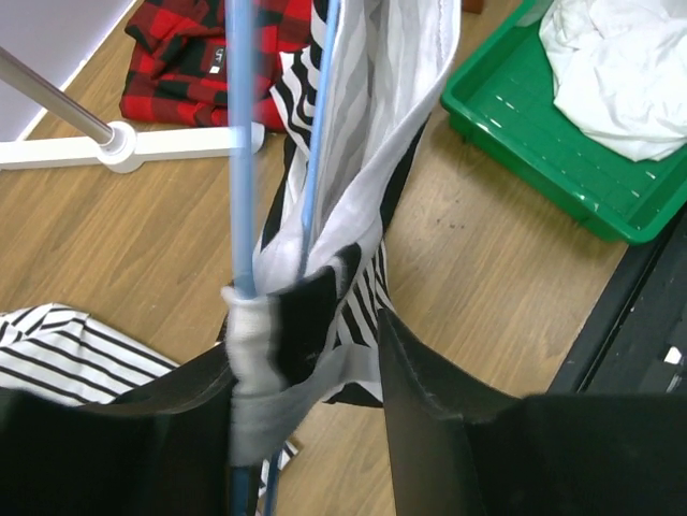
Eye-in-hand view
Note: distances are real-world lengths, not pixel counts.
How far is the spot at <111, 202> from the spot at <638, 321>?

61.2 centimetres

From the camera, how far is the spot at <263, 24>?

51.0 centimetres

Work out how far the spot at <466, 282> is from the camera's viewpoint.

44.8 centimetres

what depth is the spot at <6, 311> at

50.5 centimetres

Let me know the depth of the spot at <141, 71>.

53.4 centimetres

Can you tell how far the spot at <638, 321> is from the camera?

42.1 centimetres

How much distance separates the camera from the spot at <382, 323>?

12.2 centimetres

